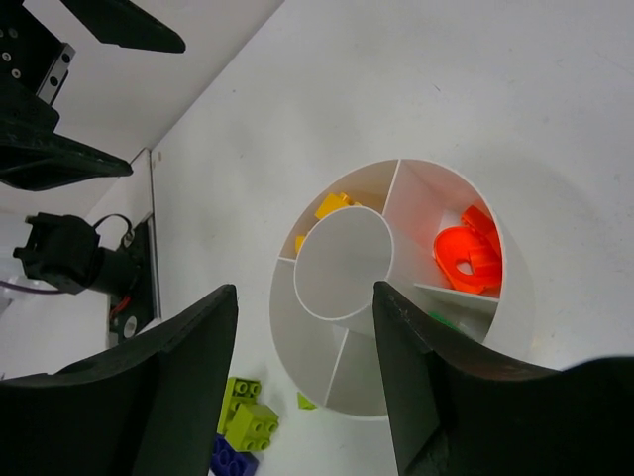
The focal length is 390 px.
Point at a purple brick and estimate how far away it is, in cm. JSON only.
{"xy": [228, 461], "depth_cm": 33.5}
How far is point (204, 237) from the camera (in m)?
0.513
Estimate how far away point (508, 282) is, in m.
0.171
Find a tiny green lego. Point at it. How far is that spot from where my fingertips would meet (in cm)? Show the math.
Where the fingertips would meet: at (305, 291), depth ≈ 14.9 cm
Tiny green lego: at (252, 426), depth ≈ 31.4 cm
Forward = object depth - fingertip depth = 31.4 - 14.9 = 16.5 cm
Right of the fingertips ≈ -4.9 cm
Down from the fingertips ≈ 13.1 cm
Total distance = √(forward² + right² + down²) = √(16.5² + (-4.9)² + 13.1²) = 21.6 cm
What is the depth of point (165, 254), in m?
0.562
